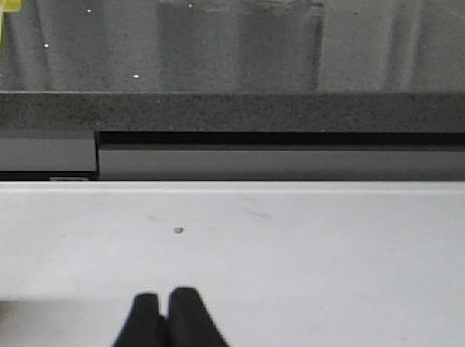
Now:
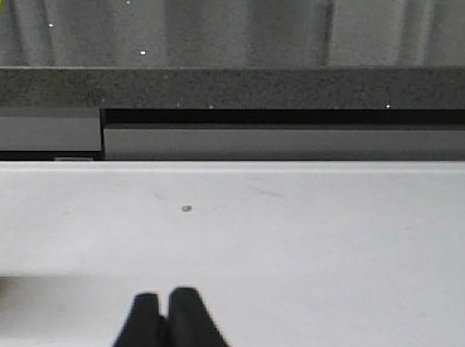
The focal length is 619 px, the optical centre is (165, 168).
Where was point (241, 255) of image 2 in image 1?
[231, 278]
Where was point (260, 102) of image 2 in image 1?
[250, 125]
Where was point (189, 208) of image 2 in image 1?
[181, 229]
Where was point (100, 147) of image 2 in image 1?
[94, 168]
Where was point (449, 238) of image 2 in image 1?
[430, 260]
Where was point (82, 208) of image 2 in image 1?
[78, 229]
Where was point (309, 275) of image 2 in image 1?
[296, 299]
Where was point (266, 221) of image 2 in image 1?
[256, 243]
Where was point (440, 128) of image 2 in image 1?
[424, 150]
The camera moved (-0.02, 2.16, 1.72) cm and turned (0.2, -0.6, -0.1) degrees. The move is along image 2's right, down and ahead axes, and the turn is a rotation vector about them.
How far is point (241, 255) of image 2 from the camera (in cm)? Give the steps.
Same point in image 1: (231, 278)
Lens distortion: small
With the camera's turn undone = (231, 278) rotated by (-0.2, 0.6, 0.1) degrees = (237, 280)
Disparity in y = 280 - 255 = 25 px
Pixels from centre = 280 - 168 = 112 px
Depth = (focal length × move down - pixels from centre × move ahead) / disparity = (619 × 2.16 - 112 × 1.72) / 25 = (1337.04 - 192.64) / 25 = 1144.4 / 25 = 45.8 cm
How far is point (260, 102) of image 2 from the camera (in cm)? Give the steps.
Same point in image 1: (250, 125)
Lens distortion: small
With the camera's turn undone = (250, 125) rotated by (-0.2, 0.6, 0.1) degrees = (257, 127)
Disparity in y = 127 - 102 = 25 px
Pixels from centre = 127 - 168 = -41 px
Depth = (focal length × move down - pixels from centre × move ahead) / disparity = (619 × 2.16 - (-41) × 1.72) / 25 = (1337.04 - (-70.52)) / 25 = 1407.56 / 25 = 56.3 cm
